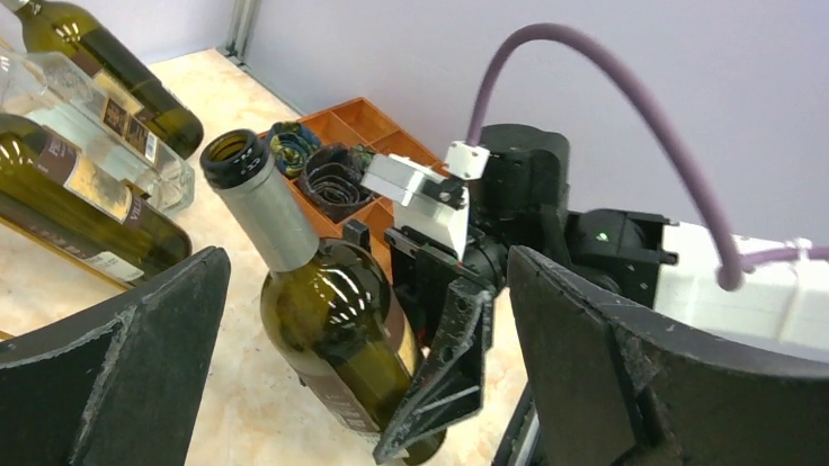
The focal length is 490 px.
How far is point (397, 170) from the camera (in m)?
0.293
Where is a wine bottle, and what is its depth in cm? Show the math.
Position in the image: (21, 172)
Edge pixels: (2, 215), (49, 132)
Apparent span = √((49 - 2)² + (215 - 132)²) = 95 px
Actual span ≈ 7.2 cm
Distance = focal length · actual span / apparent span = 490 · 7.2 / 95 = 37.1 cm
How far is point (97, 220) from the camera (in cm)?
40.5
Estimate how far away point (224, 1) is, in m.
0.819
